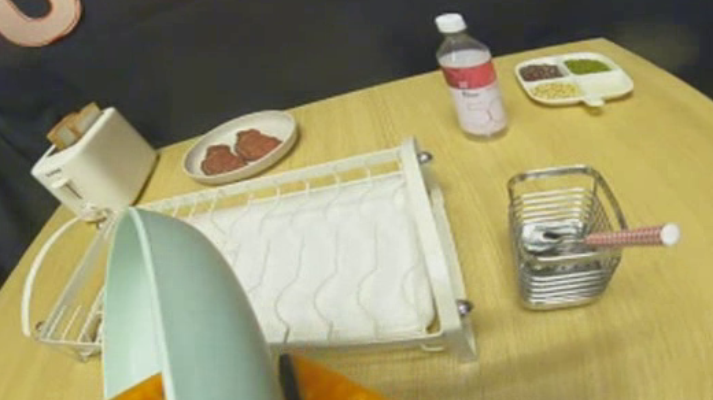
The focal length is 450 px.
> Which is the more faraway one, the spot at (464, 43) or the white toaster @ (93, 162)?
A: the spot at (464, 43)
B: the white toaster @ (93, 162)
B
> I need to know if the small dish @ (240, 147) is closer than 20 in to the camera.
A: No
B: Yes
A
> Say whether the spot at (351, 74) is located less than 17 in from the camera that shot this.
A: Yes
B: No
B
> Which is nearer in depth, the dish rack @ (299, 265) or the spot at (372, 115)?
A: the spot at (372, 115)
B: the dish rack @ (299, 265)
B
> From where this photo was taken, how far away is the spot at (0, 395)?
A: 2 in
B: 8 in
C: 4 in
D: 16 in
D
